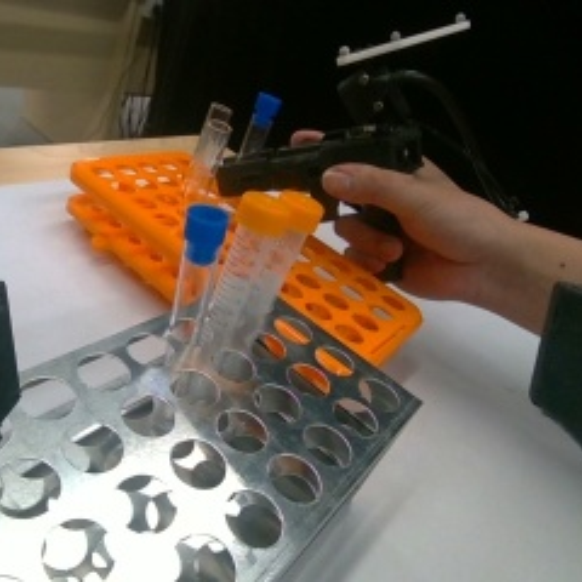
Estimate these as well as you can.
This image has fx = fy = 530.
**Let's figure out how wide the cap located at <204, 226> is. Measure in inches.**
0.6 in.

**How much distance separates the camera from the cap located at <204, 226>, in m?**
0.189 m.

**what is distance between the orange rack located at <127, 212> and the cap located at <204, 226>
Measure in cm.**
16.6 cm.

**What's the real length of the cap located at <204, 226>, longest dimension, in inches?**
0.9 in.

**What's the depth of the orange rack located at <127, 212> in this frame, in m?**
0.343 m.

